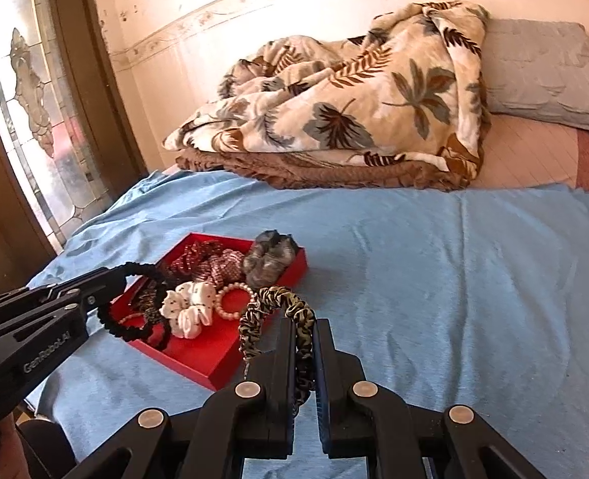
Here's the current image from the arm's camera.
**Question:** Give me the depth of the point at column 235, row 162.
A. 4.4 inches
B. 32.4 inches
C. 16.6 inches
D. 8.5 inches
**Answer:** B

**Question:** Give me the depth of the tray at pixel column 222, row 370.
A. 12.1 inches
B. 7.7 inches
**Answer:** A

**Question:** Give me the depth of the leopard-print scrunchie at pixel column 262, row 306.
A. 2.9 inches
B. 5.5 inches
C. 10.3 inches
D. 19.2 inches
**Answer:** B

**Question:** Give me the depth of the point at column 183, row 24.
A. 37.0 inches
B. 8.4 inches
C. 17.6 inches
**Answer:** A

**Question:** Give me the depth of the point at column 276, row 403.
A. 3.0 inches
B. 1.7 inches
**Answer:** A

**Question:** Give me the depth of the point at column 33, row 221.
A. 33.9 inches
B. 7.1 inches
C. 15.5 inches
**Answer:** A

